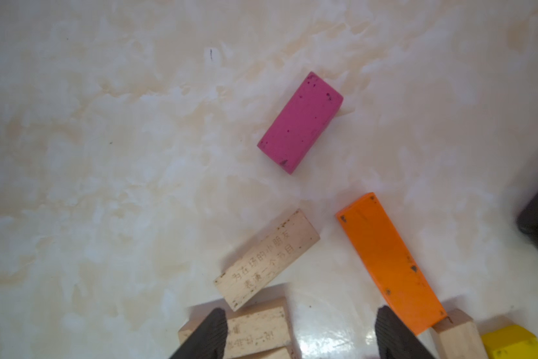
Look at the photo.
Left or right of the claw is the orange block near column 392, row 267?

Hmm, right.

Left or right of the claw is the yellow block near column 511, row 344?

Hmm, right.

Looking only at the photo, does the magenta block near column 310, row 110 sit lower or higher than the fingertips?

In the photo, the magenta block near column 310, row 110 appears higher than the fingertips.

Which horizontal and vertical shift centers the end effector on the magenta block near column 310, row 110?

0.7 cm right and 7.0 cm up to line up with the magenta block near column 310, row 110.

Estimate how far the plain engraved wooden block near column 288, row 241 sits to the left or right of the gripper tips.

For the plain engraved wooden block near column 288, row 241: 0.7 cm left.

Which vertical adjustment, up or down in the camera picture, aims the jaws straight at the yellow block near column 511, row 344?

Down from the camera's view.

